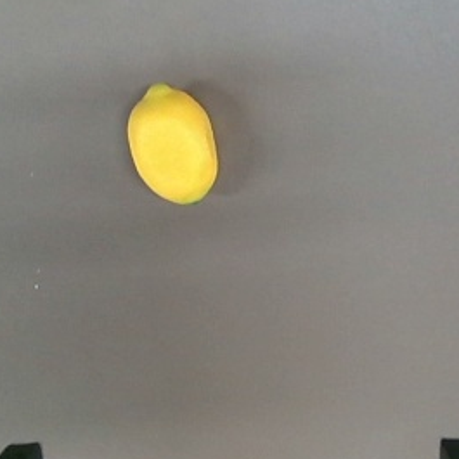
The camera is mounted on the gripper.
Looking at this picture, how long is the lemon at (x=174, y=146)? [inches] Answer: Estimated 3.6 inches.
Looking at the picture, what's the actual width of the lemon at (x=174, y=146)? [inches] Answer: Best guess: 2.5 inches.
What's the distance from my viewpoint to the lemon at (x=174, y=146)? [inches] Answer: Estimated at 18.8 inches.
